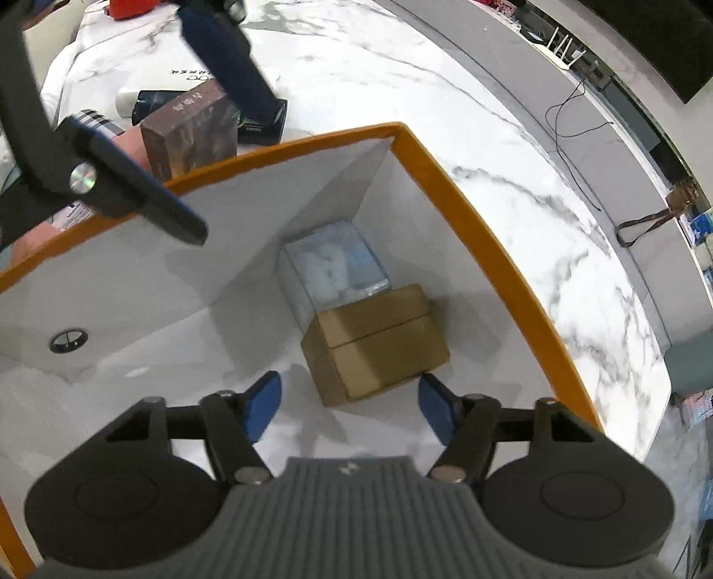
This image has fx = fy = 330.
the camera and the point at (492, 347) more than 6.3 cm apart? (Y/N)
Y.
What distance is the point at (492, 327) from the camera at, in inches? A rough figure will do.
5 in.
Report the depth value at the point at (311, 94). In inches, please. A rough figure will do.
11 in.
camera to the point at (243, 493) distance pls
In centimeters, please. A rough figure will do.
5 cm.
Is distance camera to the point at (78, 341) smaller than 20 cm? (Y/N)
Y.
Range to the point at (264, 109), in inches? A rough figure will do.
4 in.
